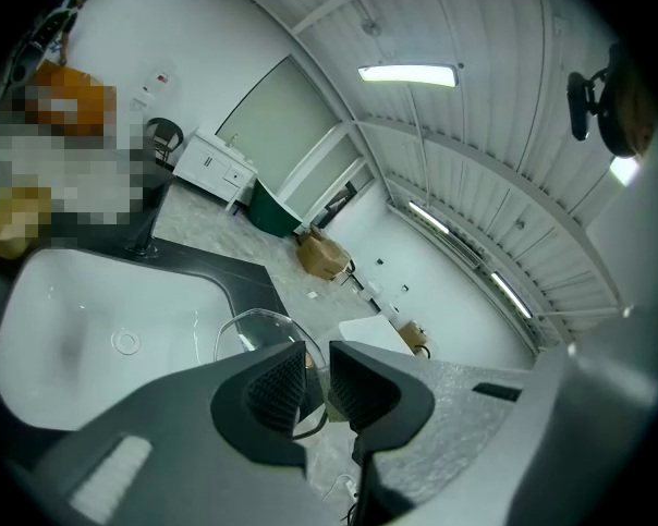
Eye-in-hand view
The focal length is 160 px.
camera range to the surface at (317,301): 2.46 m
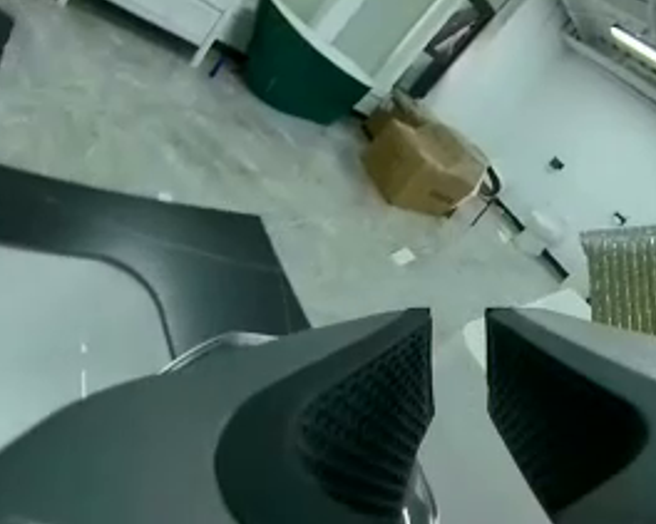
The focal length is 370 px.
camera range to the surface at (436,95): 4.18 m
